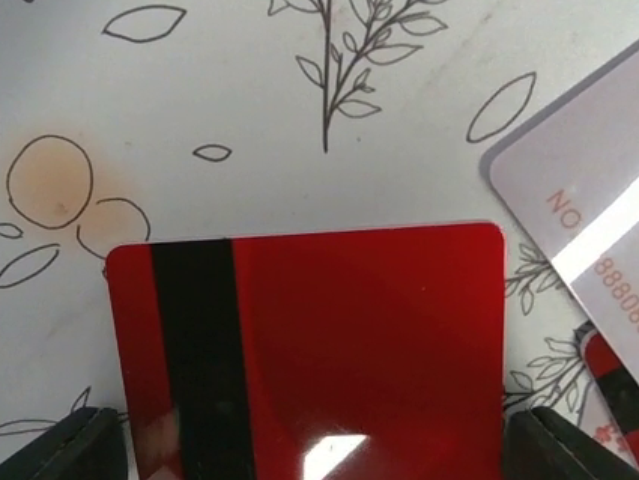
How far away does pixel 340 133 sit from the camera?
0.271ft

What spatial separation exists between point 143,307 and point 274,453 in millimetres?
30

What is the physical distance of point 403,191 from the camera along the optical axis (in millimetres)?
86

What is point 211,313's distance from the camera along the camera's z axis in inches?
3.57

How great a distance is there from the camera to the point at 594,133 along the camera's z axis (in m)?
0.08

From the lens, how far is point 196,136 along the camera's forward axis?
0.269ft

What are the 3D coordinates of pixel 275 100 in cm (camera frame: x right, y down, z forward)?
(-0.5, -1.8, 8.1)

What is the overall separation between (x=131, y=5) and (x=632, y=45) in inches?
2.43

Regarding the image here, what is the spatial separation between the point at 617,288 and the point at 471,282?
2.0 cm

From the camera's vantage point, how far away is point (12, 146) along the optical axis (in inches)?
3.22

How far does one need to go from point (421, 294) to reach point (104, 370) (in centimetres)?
4.6

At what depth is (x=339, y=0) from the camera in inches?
3.03

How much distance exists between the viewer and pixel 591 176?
8.4cm

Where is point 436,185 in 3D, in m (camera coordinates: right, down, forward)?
(0.015, -0.007, 0.085)

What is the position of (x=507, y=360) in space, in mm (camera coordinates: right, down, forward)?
(27, 17, 95)

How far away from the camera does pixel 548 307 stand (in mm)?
92

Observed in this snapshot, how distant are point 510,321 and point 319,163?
3.5cm
